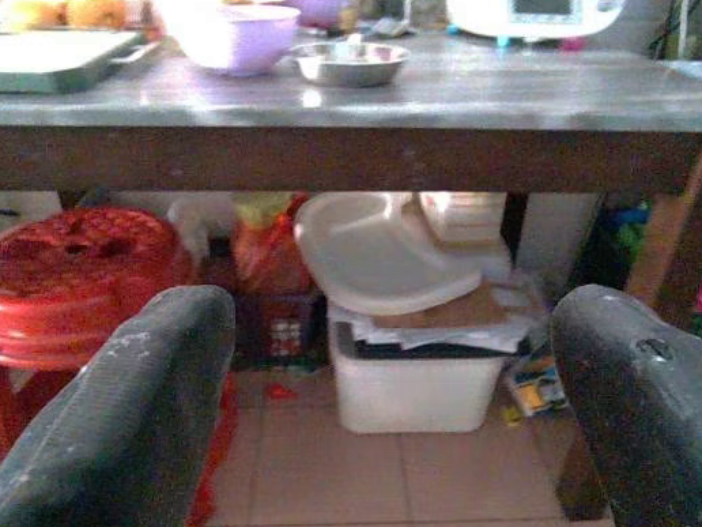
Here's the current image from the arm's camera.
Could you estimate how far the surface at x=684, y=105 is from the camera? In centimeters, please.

Roughly 55.8 cm.

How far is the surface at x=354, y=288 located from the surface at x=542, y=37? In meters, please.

Best guess: 0.503 m.

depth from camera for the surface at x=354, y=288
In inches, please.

Somewhere near 39.1 in.

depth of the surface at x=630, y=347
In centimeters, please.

Maybe 7.4 cm.

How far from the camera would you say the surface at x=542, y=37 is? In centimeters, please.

The surface at x=542, y=37 sits about 83.3 cm away.

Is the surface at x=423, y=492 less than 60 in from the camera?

Yes

